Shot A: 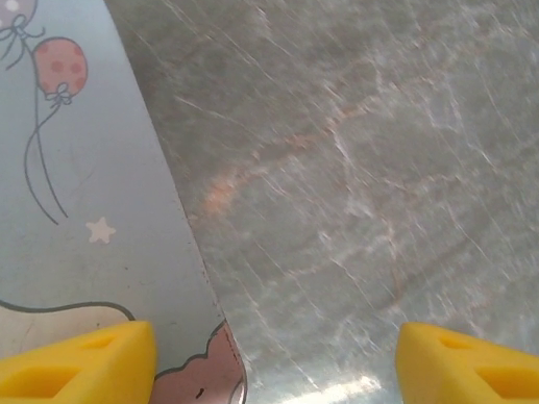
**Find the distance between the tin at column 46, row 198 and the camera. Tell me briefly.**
I'd estimate 8.3 cm.

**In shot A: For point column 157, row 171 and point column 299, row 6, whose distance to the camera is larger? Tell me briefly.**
Point column 299, row 6 is the farther one.

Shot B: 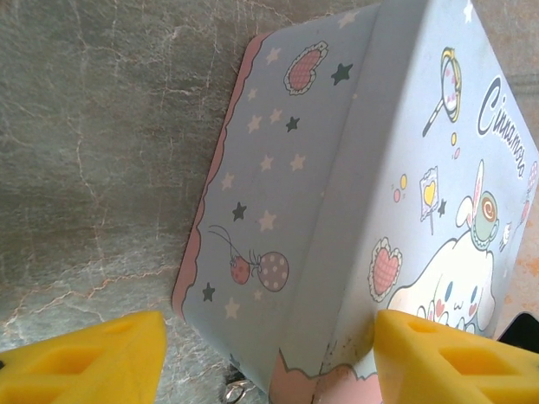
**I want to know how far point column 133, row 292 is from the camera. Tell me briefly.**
It's roughly 12.3 cm from the lens.

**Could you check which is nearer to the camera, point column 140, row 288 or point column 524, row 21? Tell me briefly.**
Point column 140, row 288 is nearer.

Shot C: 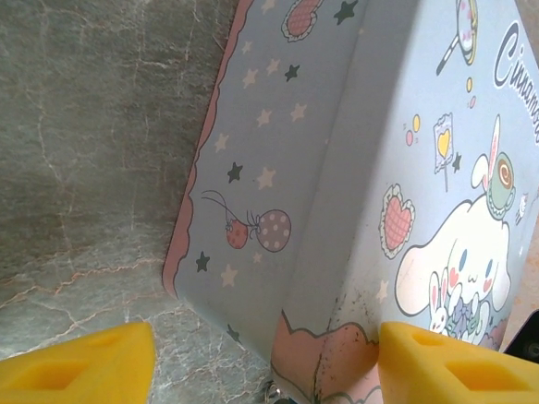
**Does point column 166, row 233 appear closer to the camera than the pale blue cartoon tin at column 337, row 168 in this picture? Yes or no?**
No

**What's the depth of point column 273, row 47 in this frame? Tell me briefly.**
I'd estimate 11.2 cm.

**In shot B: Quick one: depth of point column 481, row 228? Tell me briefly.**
Its depth is about 13.7 cm.

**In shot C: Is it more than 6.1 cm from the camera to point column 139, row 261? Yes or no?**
Yes

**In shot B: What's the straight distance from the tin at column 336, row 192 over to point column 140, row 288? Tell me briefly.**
Roughly 8.1 cm in a straight line.

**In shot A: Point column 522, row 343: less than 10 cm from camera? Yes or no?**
No

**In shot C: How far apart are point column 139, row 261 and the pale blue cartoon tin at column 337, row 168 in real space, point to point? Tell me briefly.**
7.7 cm

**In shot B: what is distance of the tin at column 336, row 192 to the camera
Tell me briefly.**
Close to 8.9 cm.

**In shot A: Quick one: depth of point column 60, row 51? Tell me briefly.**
Around 8.7 cm.

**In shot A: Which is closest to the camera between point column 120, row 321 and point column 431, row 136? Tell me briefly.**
Pretty sure it's point column 120, row 321.

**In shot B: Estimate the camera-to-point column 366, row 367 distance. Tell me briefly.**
The depth is 9.4 cm.

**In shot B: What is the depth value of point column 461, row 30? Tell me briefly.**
About 9.4 cm.

